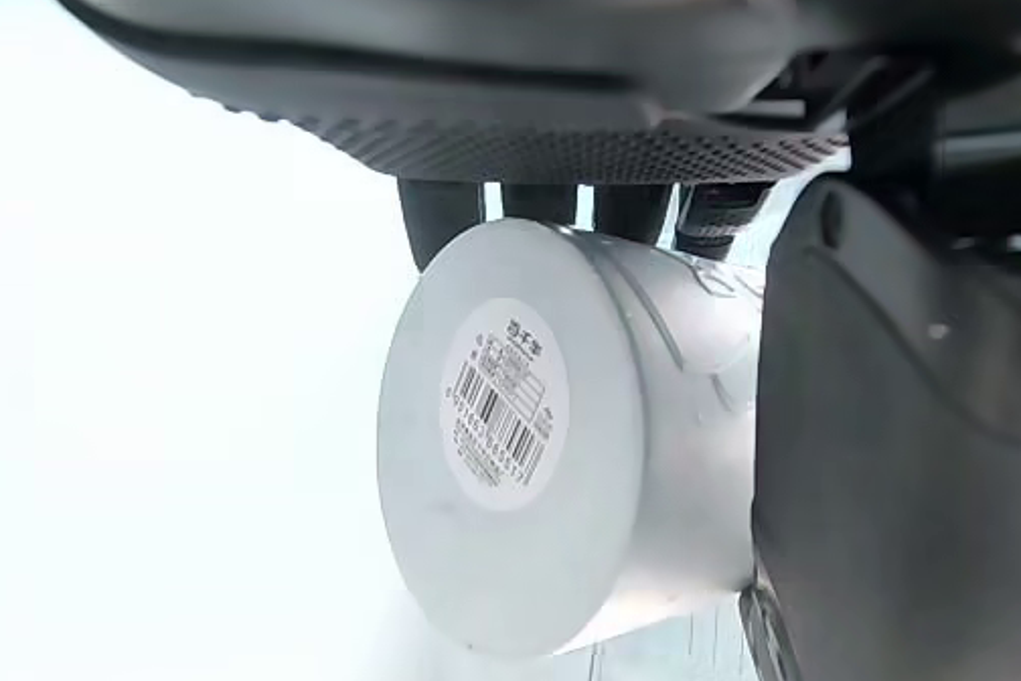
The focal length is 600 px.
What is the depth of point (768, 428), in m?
0.07
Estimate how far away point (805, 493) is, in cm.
6.1
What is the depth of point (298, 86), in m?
0.06
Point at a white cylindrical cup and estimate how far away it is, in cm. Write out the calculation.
Pixel: (568, 408)
Opposite edges: (560, 649), (575, 234)
Span in pixels = √((575 - 560)² + (649 - 234)²) = 415 px
Actual span ≈ 5.8 cm
Distance from the camera = focal length · actual span / span in pixels = 600 · 5.8 / 415 = 8.4 cm
